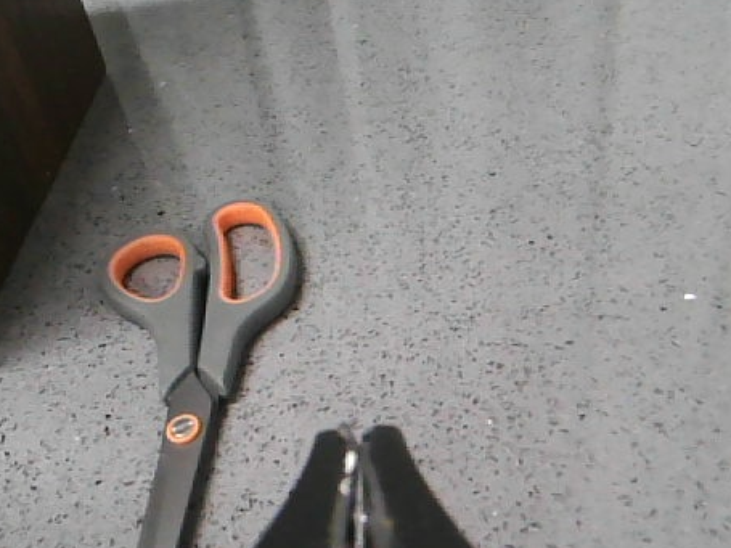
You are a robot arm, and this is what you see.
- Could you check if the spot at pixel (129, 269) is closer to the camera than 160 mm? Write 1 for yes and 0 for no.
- 0
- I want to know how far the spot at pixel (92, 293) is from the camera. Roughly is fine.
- 319 mm
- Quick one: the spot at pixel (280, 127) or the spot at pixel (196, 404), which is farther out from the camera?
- the spot at pixel (280, 127)
